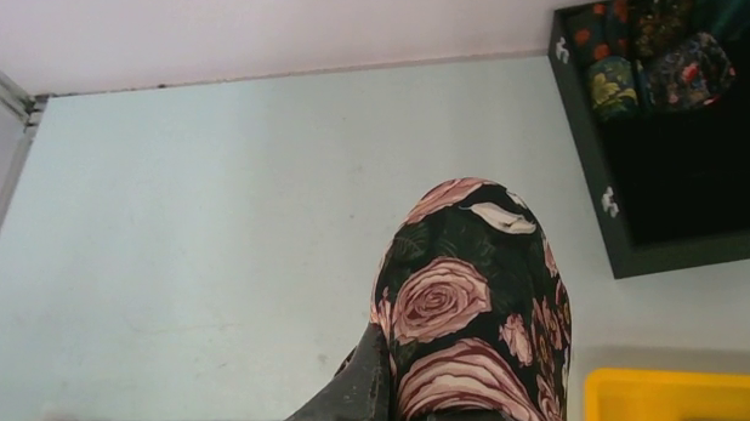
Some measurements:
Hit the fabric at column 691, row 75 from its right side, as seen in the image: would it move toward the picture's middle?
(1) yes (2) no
1
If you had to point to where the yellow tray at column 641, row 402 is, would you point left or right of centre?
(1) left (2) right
2
